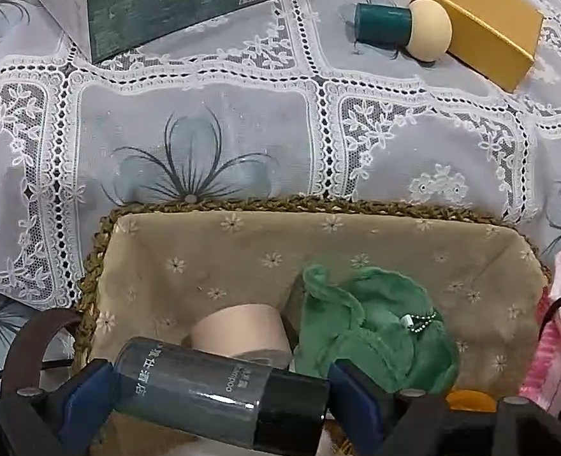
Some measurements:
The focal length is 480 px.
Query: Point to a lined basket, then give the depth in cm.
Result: 348,238, 22.4 cm
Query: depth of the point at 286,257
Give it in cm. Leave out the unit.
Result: 22.4
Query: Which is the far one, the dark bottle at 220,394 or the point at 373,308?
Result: point at 373,308
